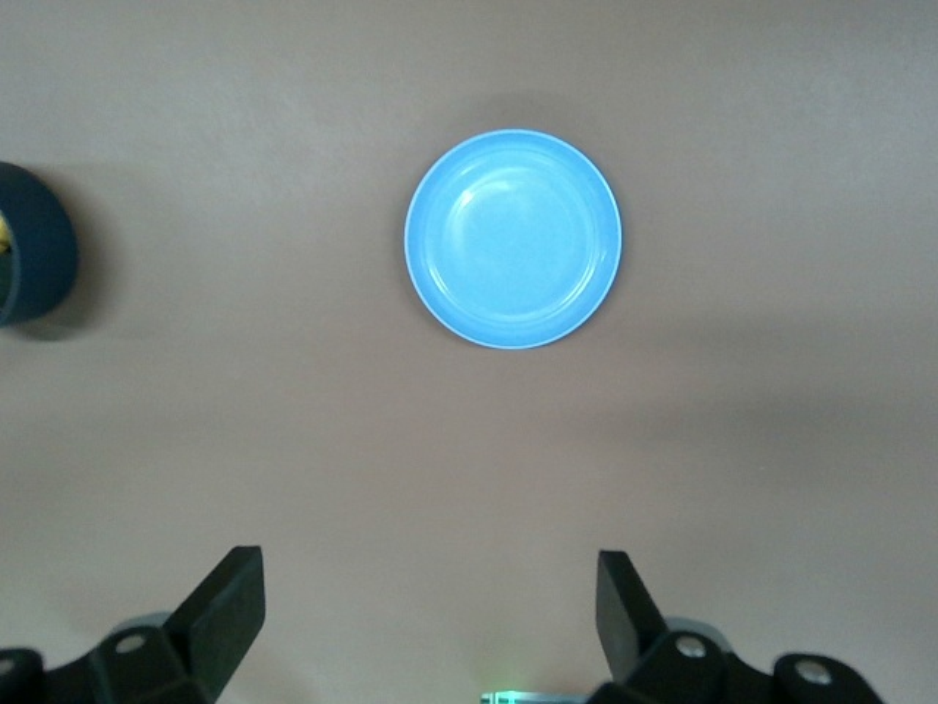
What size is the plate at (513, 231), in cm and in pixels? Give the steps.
True size ≈ 20.0 cm
Opposite edges: (513, 129), (513, 348)
Size in the image = 348 - 129 = 219 px
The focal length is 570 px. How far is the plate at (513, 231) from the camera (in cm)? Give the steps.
Distance = focal length · true size / size in the image = 570 · 20.0 / 219 = 52.1 cm
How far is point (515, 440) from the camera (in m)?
0.594
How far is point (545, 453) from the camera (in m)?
0.595
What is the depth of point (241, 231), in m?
0.561
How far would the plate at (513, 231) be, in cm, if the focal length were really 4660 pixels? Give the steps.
Distance = focal length · true size / size in the image = 4660 · 20.0 / 219 = 425.6 cm
